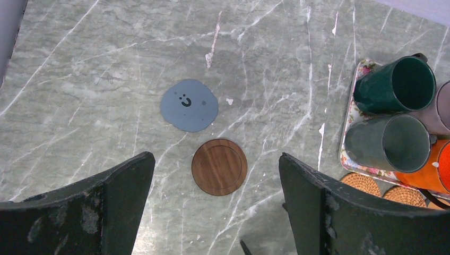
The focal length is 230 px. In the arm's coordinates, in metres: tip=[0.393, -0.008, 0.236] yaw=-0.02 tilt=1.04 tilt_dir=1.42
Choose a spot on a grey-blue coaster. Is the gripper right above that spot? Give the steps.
Grey-blue coaster: pixel (189, 104)
Spot straight below the gripper: (189, 158)
Error right in the picture ≈ -0.003 m
Error up in the picture ≈ 0.085 m
Picture right, in the arm's axes = (cos(yaw), sin(yaw)) = (cos(-0.02), sin(-0.02)) = (1.000, -0.020)
Picture up, in the arm's axes = (-sin(yaw), cos(yaw)) = (0.020, 1.000)
Move = error right × picture right + error up × picture up = -0.003 × (1.000, -0.020) + 0.085 × (0.020, 1.000) = (-0.001, 0.085) m
Target = tip + move = (0.393, -0.008) + (-0.001, 0.085) = (0.392, 0.077) m
Length of the move = √((-0.001)² + 0.085²) = 0.085 m
Lined up (within 0.02 m)? 0.085 ≥ 0.02, so no
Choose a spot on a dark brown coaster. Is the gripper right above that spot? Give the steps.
Dark brown coaster: pixel (219, 160)
Spot straight below the gripper: (189, 158)
Error right in the picture ≈ 0.047 m
Error up in the picture ≈ -0.003 m
Picture right, in the arm's axes = (cos(yaw), sin(yaw)) = (cos(-0.02), sin(-0.02)) = (1.000, -0.020)
Picture up, in the arm's axes = (-sin(yaw), cos(yaw)) = (0.020, 1.000)
Move = error right × picture right + error up × picture up = 0.047 × (1.000, -0.020) + (-0.003) × (0.020, 1.000) = (0.047, -0.004) m
Target = tip + move = (0.393, -0.008) + (0.047, -0.004) = (0.440, -0.012) m
Length of the move = √(0.047² + (-0.004)²) = 0.047 m
Lined up (within 0.02 m)? 0.047 ≥ 0.02, so no
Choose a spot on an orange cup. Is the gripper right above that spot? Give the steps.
Orange cup: pixel (430, 178)
Spot straight below the gripper: (189, 158)
Error right in the picture ≈ 0.379 m
Error up in the picture ≈ -0.027 m
Picture right, in the arm's axes = (cos(yaw), sin(yaw)) = (cos(-0.02), sin(-0.02)) = (1.000, -0.020)
Picture up, in the arm's axes = (-sin(yaw), cos(yaw)) = (0.020, 1.000)
Move = error right × picture right + error up × picture up = 0.379 × (1.000, -0.020) + (-0.027) × (0.020, 1.000) = (0.378, -0.035) m
Target = tip + move = (0.393, -0.008) + (0.378, -0.035) = (0.771, -0.043) m
Length of the move = √(0.378² + (-0.035)²) = 0.380 m
Lined up (within 0.02 m)? 0.380 ≥ 0.02, so no
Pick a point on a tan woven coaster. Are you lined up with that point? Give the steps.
Tan woven coaster: pixel (355, 180)
Spot straight below the gripper: (189, 158)
Error right in the picture ≈ 0.301 m
Error up in the picture ≈ -0.036 m
Picture right, in the arm's axes = (cos(yaw), sin(yaw)) = (cos(-0.02), sin(-0.02)) = (1.000, -0.020)
Picture up, in the arm's axes = (-sin(yaw), cos(yaw)) = (0.020, 1.000)
Move = error right × picture right + error up × picture up = 0.301 × (1.000, -0.020) + (-0.036) × (0.020, 1.000) = (0.300, -0.042) m
Target = tip + move = (0.393, -0.008) + (0.300, -0.042) = (0.693, -0.050) m
Length of the move = √(0.300² + (-0.042)²) = 0.303 m
Lined up (within 0.02 m)? 0.303 ≥ 0.02, so no
